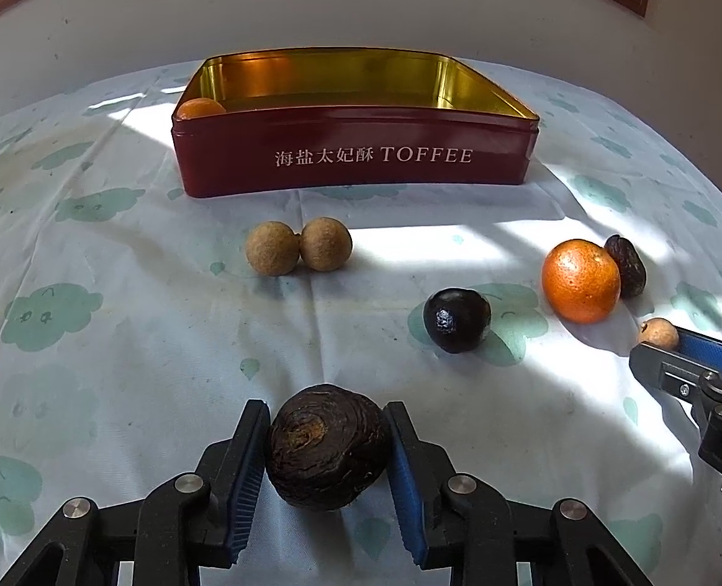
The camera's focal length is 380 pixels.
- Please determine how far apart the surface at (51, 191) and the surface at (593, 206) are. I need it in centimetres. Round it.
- 41 cm
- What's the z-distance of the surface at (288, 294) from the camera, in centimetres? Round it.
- 16 cm
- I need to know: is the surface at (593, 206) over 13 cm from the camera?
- Yes
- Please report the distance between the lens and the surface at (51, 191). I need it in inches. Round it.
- 8 in
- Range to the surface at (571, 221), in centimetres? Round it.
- 23 cm
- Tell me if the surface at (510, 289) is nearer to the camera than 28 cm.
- Yes
